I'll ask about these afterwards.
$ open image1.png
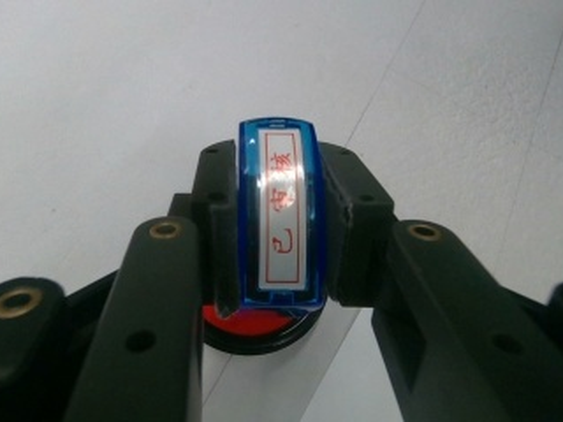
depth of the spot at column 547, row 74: 0.26 metres
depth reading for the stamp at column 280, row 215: 0.09 metres
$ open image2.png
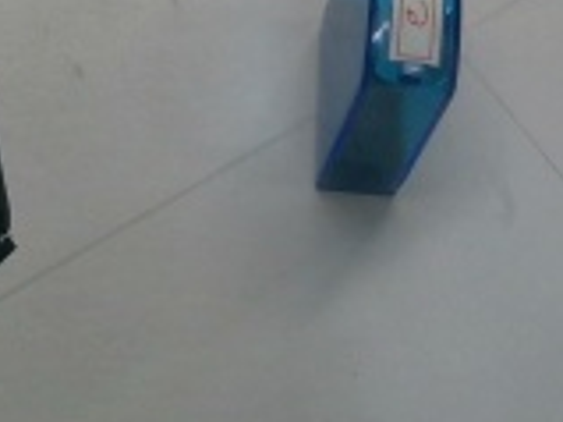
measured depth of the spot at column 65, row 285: 0.18 metres
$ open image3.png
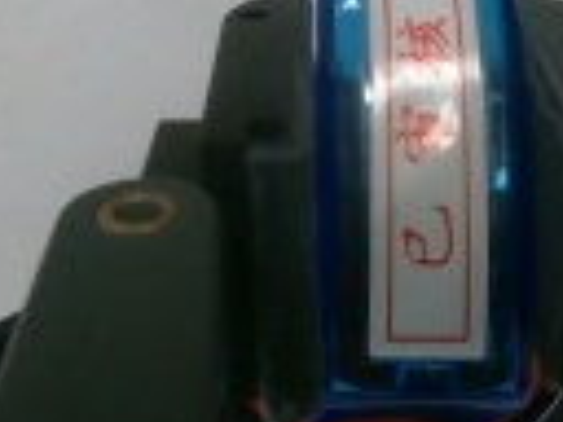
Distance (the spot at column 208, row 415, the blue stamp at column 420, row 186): 0.04 metres
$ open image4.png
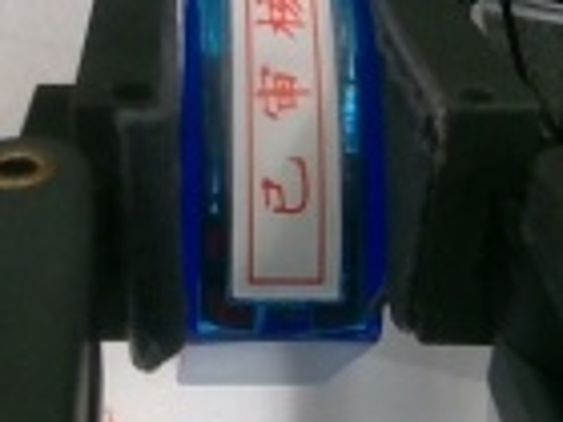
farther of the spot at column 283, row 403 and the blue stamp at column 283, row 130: The spot at column 283, row 403
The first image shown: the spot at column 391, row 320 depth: 0.08 metres
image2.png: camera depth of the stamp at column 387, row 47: 0.15 metres
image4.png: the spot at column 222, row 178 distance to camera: 0.08 metres
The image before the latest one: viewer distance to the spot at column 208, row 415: 0.06 metres
